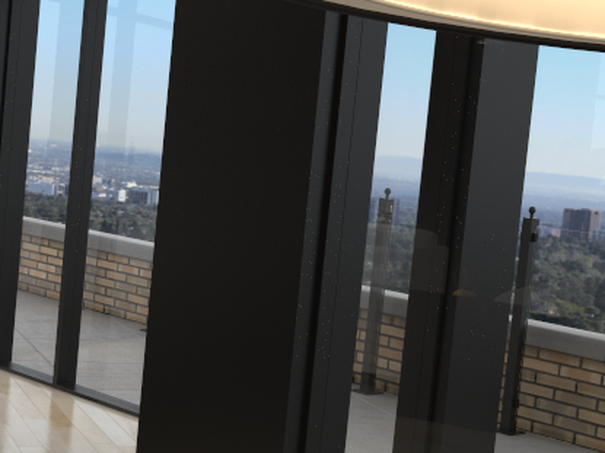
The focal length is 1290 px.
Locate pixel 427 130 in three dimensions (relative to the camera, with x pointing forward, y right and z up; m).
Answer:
(3.30, 0.32, 0.25)

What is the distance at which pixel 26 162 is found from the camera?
22.8ft

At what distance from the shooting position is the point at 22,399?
627 cm

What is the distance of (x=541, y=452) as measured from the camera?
3.00 meters

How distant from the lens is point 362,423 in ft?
11.3

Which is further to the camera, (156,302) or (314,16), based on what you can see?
(156,302)

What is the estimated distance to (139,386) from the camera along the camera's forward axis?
243 inches

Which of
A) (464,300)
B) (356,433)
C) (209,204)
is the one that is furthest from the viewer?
(209,204)

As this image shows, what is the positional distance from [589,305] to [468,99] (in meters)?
0.63

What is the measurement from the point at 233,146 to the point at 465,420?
1.06m

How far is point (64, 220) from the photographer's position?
21.9 feet

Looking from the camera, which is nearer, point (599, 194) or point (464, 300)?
point (599, 194)

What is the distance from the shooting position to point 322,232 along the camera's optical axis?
3.50 meters

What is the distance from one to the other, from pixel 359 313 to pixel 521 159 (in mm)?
669

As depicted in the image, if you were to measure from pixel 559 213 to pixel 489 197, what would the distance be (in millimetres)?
218

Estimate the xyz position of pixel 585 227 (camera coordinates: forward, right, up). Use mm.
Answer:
(2930, 653, -3)

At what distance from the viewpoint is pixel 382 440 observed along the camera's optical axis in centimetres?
338

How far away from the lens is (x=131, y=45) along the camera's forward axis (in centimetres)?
629

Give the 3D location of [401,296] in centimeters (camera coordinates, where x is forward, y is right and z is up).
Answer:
(335, 26, -18)

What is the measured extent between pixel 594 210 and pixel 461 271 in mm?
424

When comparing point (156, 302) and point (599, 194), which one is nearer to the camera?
point (599, 194)

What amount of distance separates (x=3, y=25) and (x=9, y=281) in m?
1.35

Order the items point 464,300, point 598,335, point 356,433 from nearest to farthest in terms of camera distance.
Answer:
1. point 598,335
2. point 464,300
3. point 356,433
